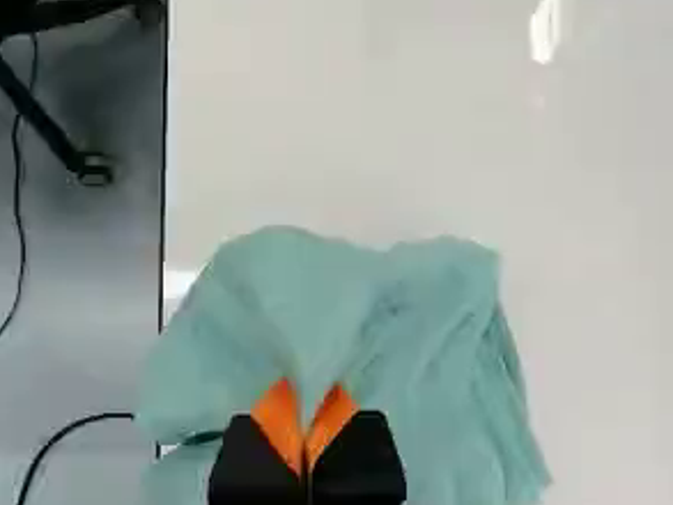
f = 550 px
Input: Are the camera and the point at (511,320) separated by more than 830 mm? Write 1 for yes and 0 for no.
Output: 0
Input: How far away from the viewer does the point at (17,136) sit?
Output: around 1170 mm
Input: Say the depth of the point at (5,329).
Output: around 1064 mm
Input: What's the distance to the point at (226,210) from the camera position?
Output: around 339 mm
Input: From the camera, how far is the point at (651,19)?
Output: around 390 mm
Input: How far from the camera would you say the point at (579,262) is?
Output: around 343 mm
Input: Give me the range from the camera to the point at (352,51).
Output: around 372 mm
Input: What is the distance between the point at (579,262) and the point at (226,210), measured point to point?
Output: around 217 mm
